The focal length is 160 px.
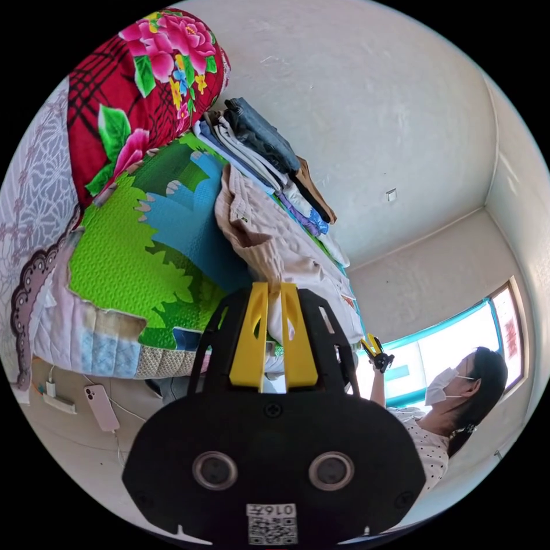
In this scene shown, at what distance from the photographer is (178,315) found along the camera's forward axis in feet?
0.60

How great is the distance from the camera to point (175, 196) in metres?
0.24

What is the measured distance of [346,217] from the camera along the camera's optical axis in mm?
1361

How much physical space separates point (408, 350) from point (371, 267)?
1.27 m

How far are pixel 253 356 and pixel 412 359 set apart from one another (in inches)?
101.39

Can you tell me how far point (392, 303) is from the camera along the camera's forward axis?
176.4 centimetres

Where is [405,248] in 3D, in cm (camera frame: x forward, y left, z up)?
(181.6, -179.0, 37.1)

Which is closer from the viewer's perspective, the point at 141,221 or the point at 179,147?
the point at 141,221

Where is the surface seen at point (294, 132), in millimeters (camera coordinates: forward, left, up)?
(734, -111, 818)

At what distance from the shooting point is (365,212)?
1.31 meters

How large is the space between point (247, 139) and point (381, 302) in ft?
7.28

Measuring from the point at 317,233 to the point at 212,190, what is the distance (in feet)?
2.46

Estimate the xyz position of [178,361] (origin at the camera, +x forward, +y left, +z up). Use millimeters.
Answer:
(183, 132, -117)

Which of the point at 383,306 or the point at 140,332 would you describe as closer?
the point at 140,332

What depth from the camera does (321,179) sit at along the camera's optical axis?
1.03m

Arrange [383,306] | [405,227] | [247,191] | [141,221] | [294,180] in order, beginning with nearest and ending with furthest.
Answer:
[141,221], [247,191], [294,180], [405,227], [383,306]

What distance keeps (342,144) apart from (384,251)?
162.7cm

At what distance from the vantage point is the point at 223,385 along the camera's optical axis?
5.6 centimetres

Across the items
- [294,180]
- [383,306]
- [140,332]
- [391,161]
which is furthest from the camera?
[383,306]

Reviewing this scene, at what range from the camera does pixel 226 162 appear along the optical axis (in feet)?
1.55

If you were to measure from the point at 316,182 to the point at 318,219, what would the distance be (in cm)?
40.8

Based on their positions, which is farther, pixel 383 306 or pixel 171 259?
pixel 383 306

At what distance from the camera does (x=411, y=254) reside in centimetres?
174.6
